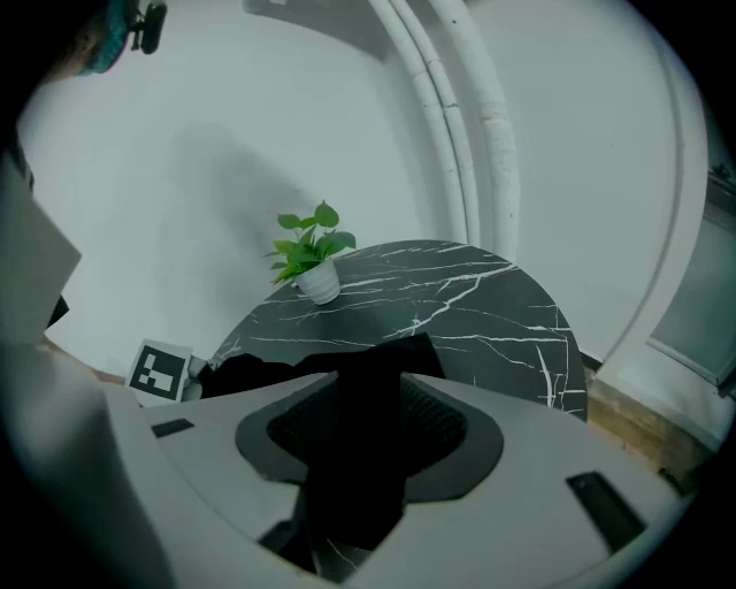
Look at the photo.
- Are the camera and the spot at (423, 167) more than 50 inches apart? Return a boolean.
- false
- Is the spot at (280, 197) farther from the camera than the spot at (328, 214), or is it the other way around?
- the spot at (280, 197)
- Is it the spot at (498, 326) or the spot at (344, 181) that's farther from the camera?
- the spot at (344, 181)
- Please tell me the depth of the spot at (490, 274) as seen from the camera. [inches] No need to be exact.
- 11 inches
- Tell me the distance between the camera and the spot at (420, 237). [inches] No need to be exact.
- 35 inches
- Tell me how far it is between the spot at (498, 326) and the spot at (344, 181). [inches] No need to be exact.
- 27 inches
